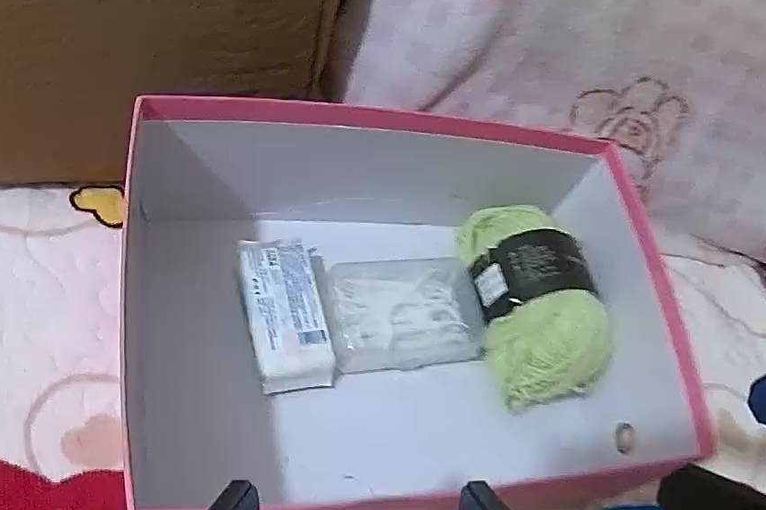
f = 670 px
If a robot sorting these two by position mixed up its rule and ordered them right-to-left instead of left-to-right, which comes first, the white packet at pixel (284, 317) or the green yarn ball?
The green yarn ball

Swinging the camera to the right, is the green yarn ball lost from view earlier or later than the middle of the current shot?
Later

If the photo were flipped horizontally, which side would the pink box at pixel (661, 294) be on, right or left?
Left

